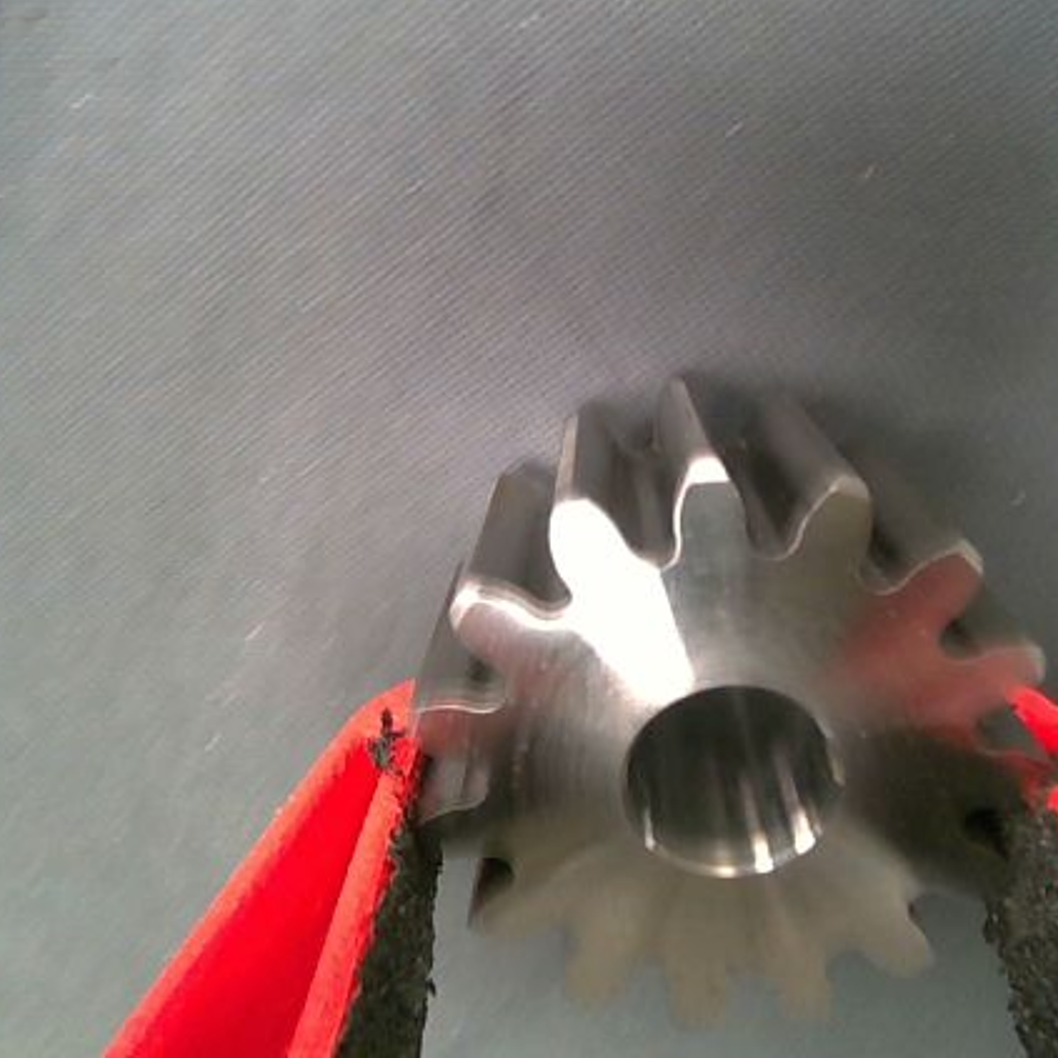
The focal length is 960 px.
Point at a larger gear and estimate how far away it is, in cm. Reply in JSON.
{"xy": [746, 671], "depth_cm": 7.1}
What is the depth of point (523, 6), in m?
0.088
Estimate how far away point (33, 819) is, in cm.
12.3
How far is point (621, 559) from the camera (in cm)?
7.0
